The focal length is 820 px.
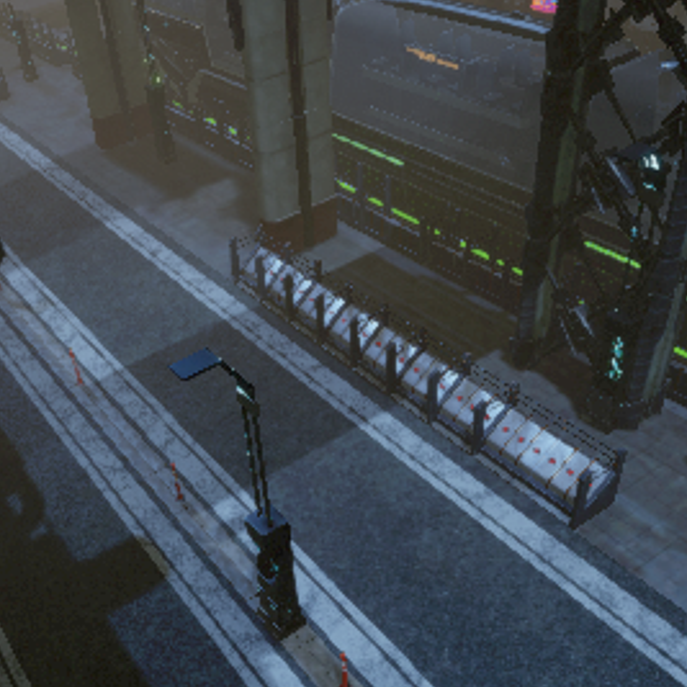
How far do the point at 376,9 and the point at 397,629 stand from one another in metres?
17.7

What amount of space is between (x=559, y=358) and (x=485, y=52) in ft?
62.9

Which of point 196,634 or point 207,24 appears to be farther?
point 207,24

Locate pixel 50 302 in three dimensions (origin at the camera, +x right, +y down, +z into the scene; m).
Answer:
(-7.85, -1.06, 21.22)

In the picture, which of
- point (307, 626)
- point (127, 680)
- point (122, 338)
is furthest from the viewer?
point (122, 338)

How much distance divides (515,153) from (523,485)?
1034cm

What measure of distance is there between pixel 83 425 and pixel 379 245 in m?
9.51

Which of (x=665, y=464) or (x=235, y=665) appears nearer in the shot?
(x=235, y=665)

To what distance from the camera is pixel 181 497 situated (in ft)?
50.0

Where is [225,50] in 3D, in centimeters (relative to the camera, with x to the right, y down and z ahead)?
(-434, -1016, 2981)

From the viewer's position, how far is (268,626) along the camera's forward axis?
12.9 m

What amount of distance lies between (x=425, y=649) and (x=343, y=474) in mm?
4029

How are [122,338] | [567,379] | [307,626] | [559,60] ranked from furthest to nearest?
[122,338] > [567,379] > [559,60] > [307,626]

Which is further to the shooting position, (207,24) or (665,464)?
(207,24)

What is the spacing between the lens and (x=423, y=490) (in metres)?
15.4

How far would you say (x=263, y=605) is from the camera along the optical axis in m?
12.8

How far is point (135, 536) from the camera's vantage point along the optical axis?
14565mm

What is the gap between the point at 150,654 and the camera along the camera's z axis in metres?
12.5

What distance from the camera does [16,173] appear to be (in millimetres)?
28051

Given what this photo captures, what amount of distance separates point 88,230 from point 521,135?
12311 mm

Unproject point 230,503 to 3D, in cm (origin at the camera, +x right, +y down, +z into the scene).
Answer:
(-217, 305, 1521)

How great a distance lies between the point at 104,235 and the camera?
24.0 m

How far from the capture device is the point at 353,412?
56.4 feet
